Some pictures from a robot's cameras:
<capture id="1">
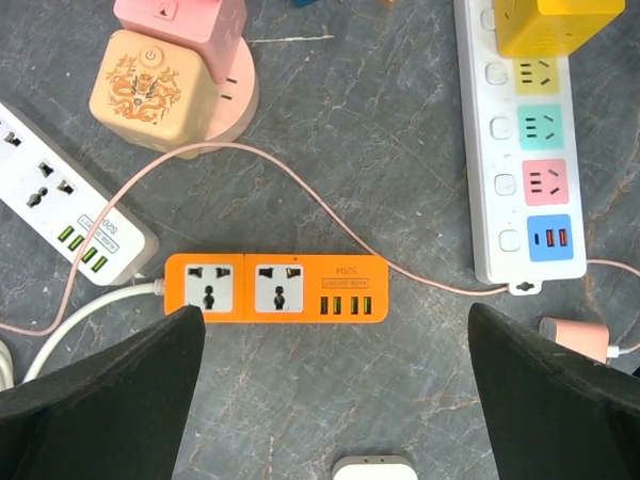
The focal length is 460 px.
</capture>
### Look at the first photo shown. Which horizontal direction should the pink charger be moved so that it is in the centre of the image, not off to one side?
Left.

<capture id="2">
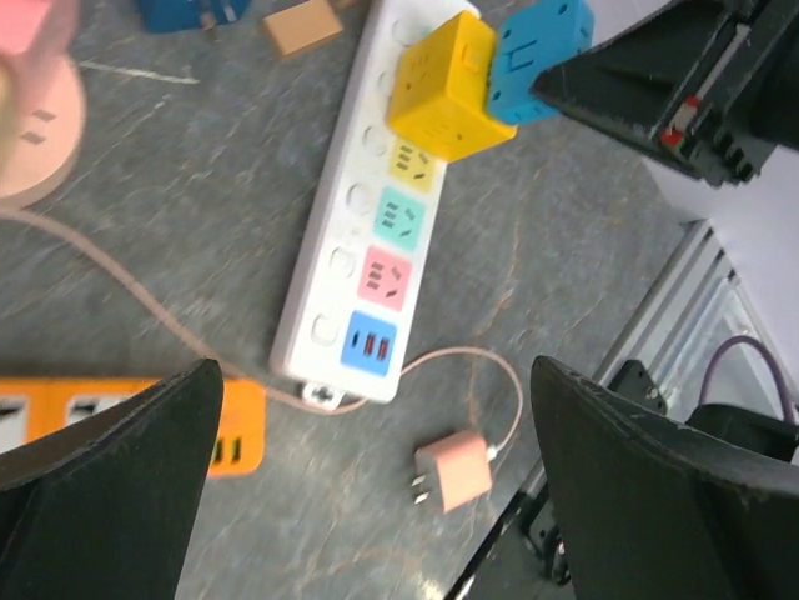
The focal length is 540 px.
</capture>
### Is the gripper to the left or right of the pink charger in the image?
Right.

